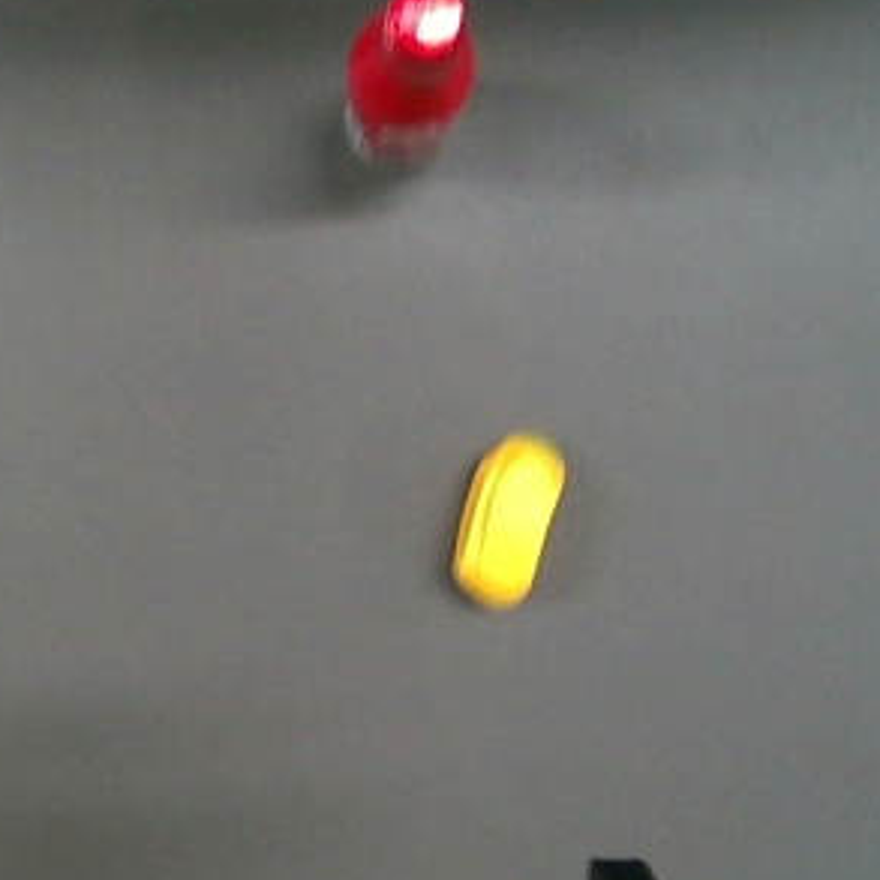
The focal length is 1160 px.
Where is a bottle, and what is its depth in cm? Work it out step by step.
Location: (415, 64)
Endpoints: (349, 69), (476, 69)
Apparent size = 476 - 349 = 127 px
Physical size ≈ 5.1 cm
Depth = focal length × physical size / apparent size = 1160 × 5.1 / 127 = 46.6 cm
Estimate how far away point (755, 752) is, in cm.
60.8
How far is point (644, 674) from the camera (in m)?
0.60
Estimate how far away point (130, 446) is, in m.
0.59
